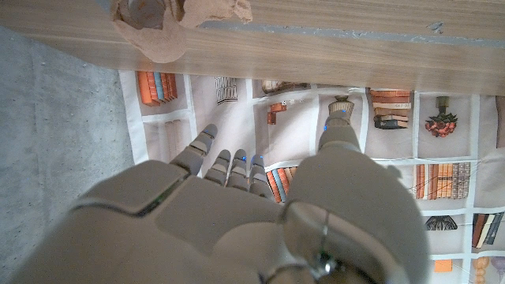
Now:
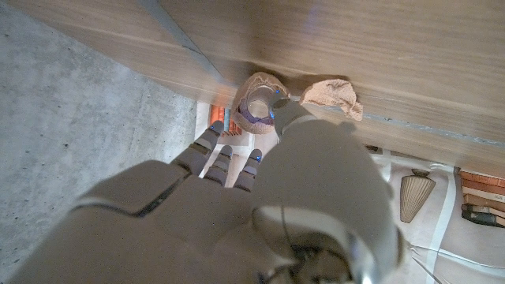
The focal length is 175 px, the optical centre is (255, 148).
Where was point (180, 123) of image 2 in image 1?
[104, 99]
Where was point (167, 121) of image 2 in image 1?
[84, 97]
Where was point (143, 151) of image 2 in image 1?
[58, 132]
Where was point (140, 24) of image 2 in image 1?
out of view
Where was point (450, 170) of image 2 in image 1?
[363, 90]
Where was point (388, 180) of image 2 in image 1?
[319, 110]
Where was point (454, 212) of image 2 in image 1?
[369, 125]
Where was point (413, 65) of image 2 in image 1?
out of view
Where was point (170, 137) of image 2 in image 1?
[94, 116]
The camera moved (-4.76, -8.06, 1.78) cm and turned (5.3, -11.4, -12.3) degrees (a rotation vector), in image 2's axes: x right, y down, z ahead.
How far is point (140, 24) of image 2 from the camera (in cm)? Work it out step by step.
Same point in image 1: out of view, so can't triangulate
Estimated depth ≈ 15.8 cm
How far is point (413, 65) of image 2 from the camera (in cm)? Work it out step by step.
Same point in image 1: out of view, so can't triangulate
Estimated depth ≈ 11.2 cm
